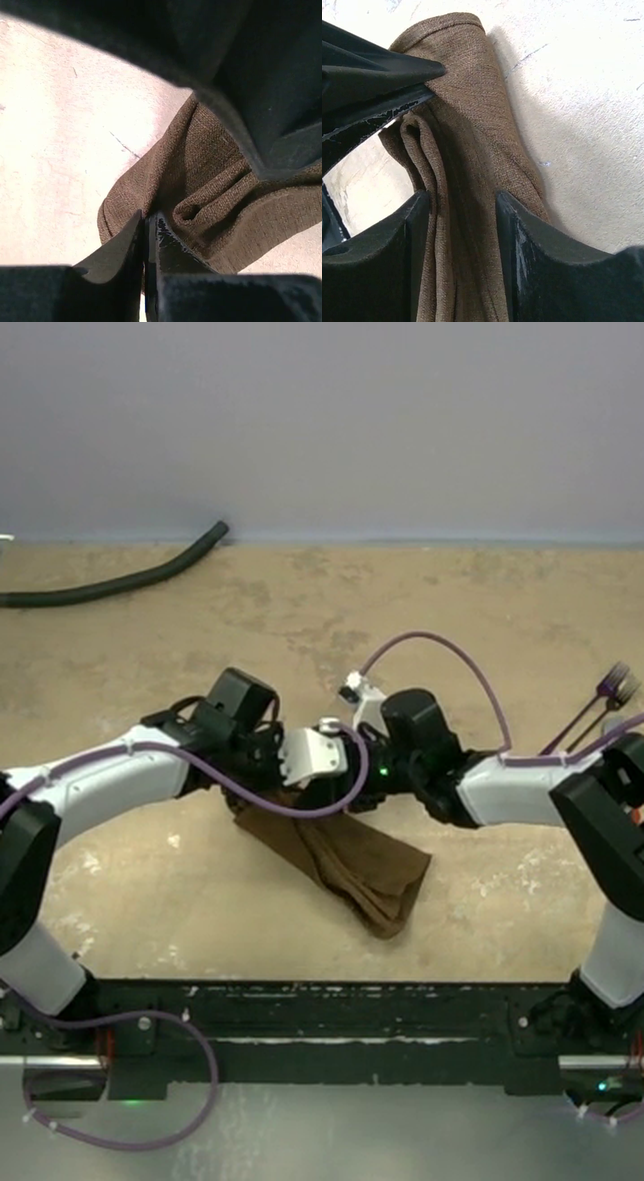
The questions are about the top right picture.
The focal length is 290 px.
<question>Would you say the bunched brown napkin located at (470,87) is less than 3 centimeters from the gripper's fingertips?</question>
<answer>no</answer>
